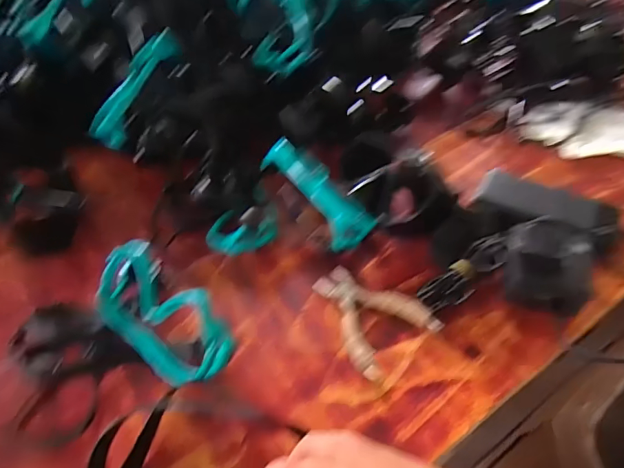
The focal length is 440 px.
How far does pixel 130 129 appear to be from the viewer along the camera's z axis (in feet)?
1.98

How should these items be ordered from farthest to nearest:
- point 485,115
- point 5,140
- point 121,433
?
point 485,115
point 5,140
point 121,433

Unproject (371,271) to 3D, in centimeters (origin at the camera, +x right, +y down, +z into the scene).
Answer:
(6.8, 4.3, 50.2)

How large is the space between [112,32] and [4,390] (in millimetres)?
524

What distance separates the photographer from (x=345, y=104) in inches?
25.63

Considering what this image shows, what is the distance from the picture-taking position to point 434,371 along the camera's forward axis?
413 mm

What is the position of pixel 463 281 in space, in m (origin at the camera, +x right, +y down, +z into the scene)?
(0.155, 0.049, 0.451)

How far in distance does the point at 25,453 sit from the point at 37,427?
2.1 centimetres

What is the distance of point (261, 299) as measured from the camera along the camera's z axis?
481 millimetres

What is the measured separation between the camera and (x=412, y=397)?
398mm

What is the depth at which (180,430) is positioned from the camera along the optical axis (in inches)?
15.13

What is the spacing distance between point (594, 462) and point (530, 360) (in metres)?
0.16

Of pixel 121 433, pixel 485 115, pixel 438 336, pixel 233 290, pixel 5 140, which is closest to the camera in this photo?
pixel 121 433

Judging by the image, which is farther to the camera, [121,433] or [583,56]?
[583,56]

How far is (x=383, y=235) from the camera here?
52.7 cm

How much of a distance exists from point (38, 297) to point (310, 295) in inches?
12.48

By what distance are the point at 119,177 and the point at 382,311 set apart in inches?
15.55

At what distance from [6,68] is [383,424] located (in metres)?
0.79

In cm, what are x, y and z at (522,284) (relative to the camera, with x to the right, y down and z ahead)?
(21.0, 5.0, 43.9)

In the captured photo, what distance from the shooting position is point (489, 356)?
0.42m

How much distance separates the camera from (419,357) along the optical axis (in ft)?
1.38

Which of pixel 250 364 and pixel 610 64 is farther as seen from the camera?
pixel 610 64

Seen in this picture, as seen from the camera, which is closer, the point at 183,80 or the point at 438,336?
the point at 438,336
